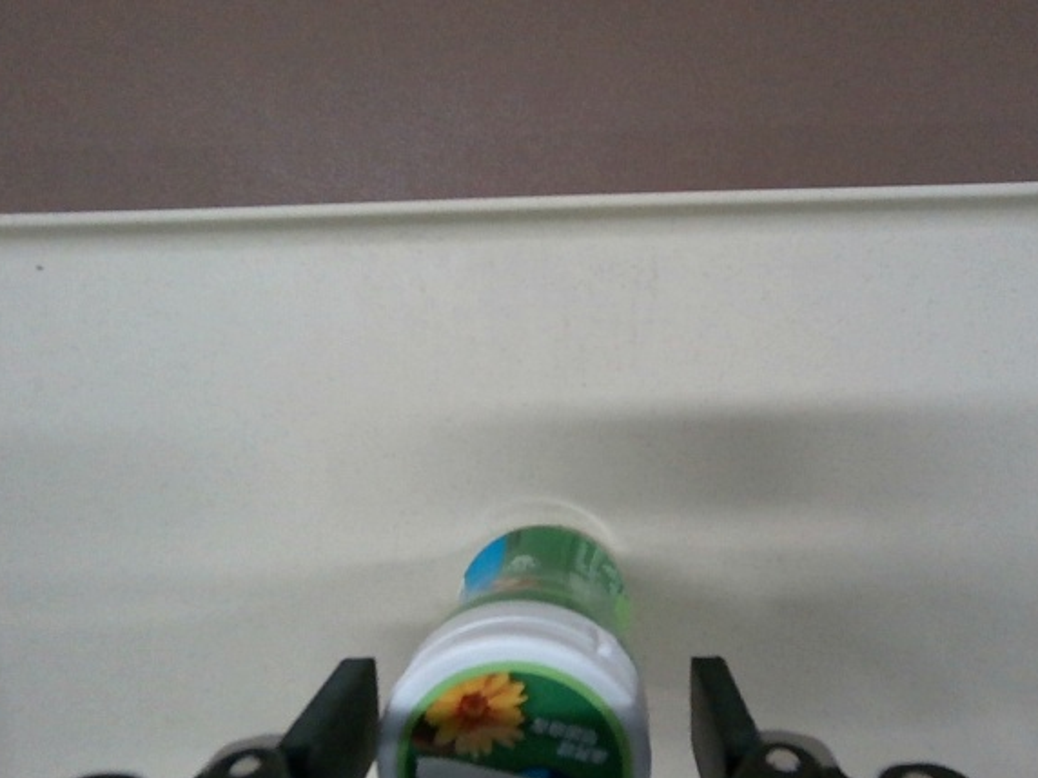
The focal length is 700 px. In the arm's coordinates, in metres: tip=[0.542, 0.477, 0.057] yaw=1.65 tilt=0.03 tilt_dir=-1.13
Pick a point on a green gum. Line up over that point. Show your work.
Green gum: at (518, 726)
Spot straight below the gripper: (536, 676)
Error right in the picture ~ -0.001 m
Error up in the picture ~ 0.003 m
Picture right, in the arm's axes = (cos(yaw), sin(yaw)) = (cos(1.65), sin(1.65)) = (-0.079, 0.997)
Picture up, in the arm's axes = (-sin(yaw), cos(yaw)) = (-0.997, -0.079)
Move = error right * picture right + error up * picture up = -0.001 * (-0.079, 0.997) + 0.003 * (-0.997, -0.079) = (-0.003, -0.001) m
Goal = tip + move = (0.542, 0.477) + (-0.003, -0.001) = (0.539, 0.476) m
Length of the move = sqrt((-0.003)**2 + (-0.001)**2) = 0.003 m
Lined up already (within 0.02 m)? 0.003 < 0.02, so yes
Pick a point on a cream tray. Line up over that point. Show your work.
Cream tray: at (862, 361)
Spot straight below the gripper: (536, 676)
Error right in the picture ~ 0.093 m
Error up in the picture ~ 0.066 m
Picture right, in the arm's axes = (cos(yaw), sin(yaw)) = (cos(1.65), sin(1.65)) = (-0.079, 0.997)
Picture up, in the arm's axes = (-sin(yaw), cos(yaw)) = (-0.997, -0.079)
Move = error right * picture right + error up * picture up = 0.093 * (-0.079, 0.997) + 0.066 * (-0.997, -0.079) = (-0.073, 0.088) m
Goal = tip + move = (0.542, 0.477) + (-0.073, 0.088) = (0.469, 0.565) m
Length of the move = sqrt((-0.073)**2 + 0.088**2) = 0.114 m
Lined up already (within 0.02 m)? 0.114 >= 0.02, so no
